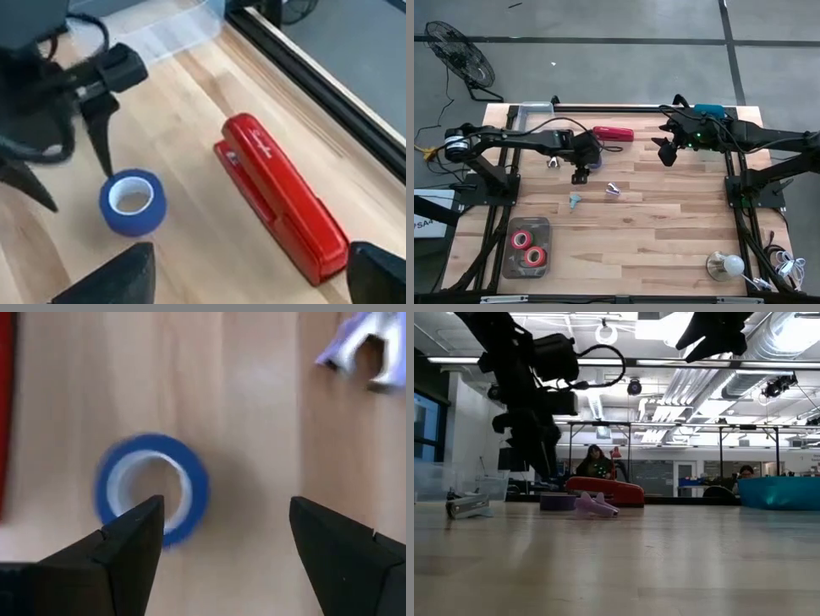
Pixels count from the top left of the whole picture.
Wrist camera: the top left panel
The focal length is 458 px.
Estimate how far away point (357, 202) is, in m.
0.44
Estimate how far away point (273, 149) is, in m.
0.41
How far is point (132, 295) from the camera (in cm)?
8.4
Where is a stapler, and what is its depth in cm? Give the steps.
Pixel: (282, 196)
Edges: (225, 125), (338, 272)
Size in pixels = √((338 − 225)² + (272 − 125)²) = 185 px
True size ≈ 16.9 cm
Distance = focal length × true size / size in pixels = 458 × 16.9 / 185 = 41.8 cm
